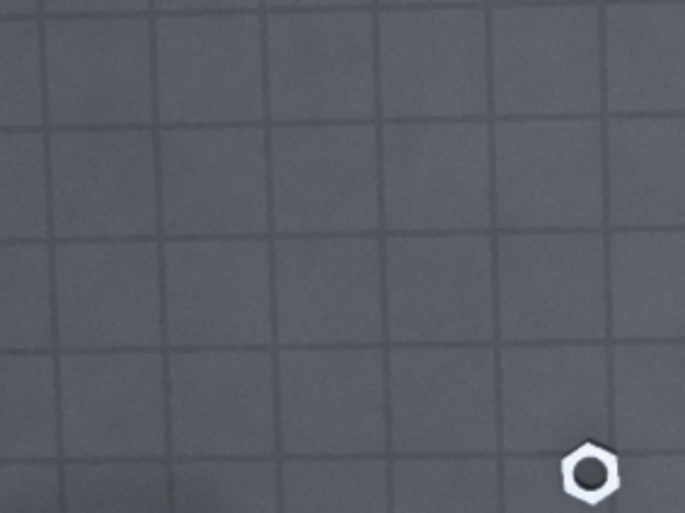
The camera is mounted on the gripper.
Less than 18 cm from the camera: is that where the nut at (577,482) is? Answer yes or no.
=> no
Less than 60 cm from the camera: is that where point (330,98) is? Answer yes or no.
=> yes
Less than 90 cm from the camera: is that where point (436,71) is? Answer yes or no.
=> yes
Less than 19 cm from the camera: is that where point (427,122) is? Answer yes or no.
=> no
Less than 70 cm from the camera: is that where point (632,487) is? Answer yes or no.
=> yes
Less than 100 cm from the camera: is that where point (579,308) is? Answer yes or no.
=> yes
